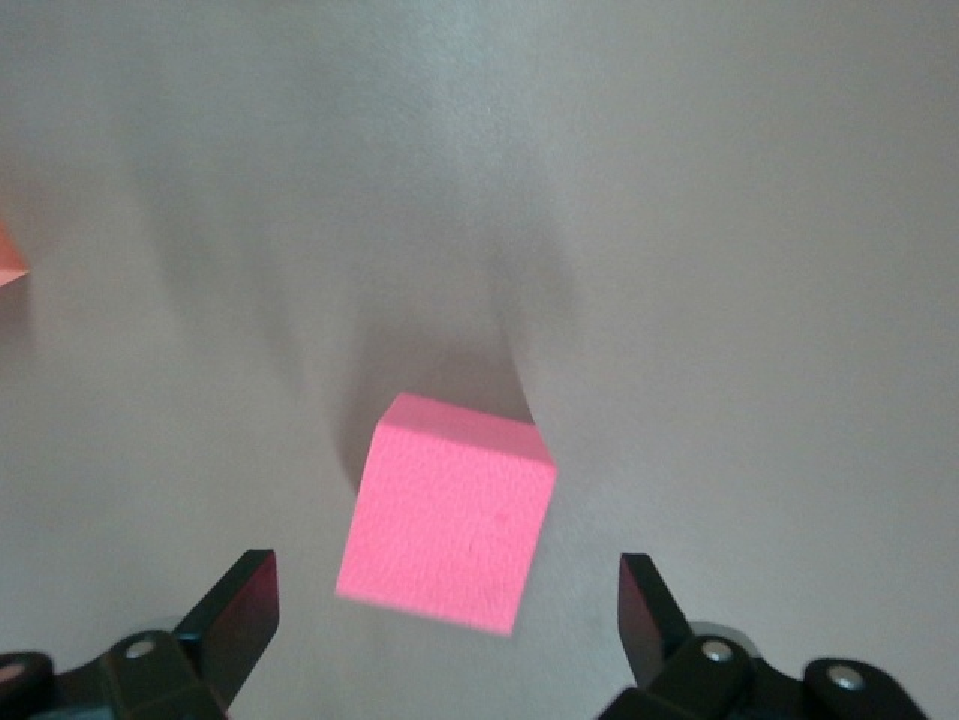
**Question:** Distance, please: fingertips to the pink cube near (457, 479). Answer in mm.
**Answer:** 33

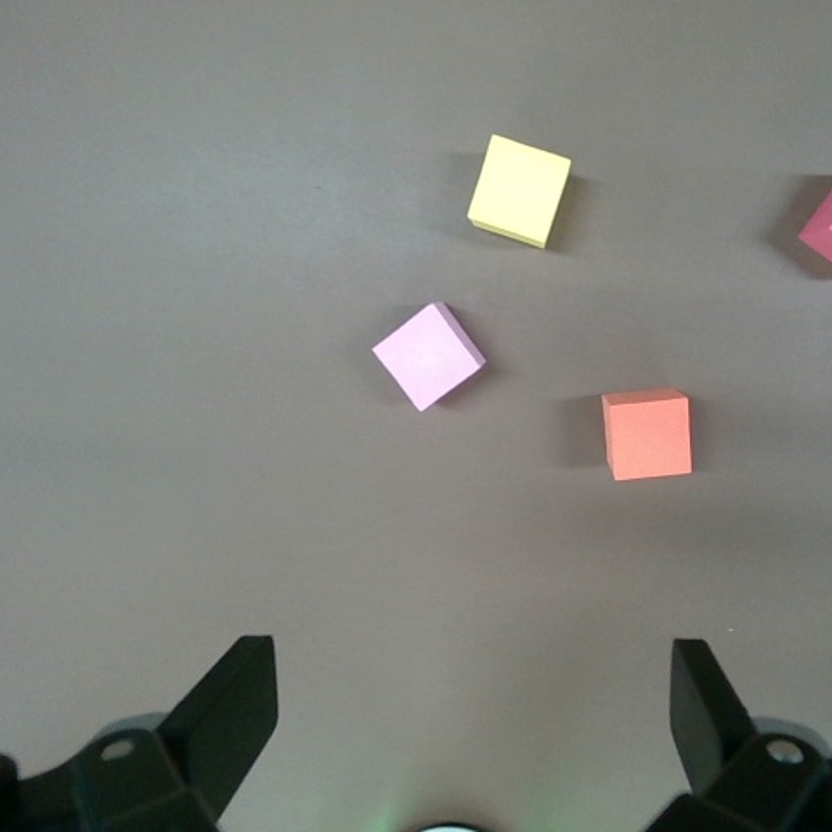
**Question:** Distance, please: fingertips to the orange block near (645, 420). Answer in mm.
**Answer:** 376

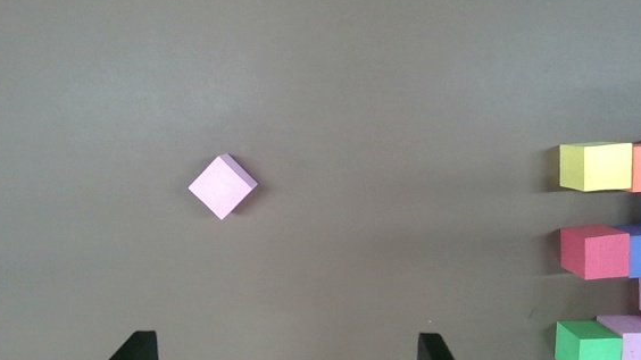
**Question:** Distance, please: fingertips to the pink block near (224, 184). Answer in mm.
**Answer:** 436

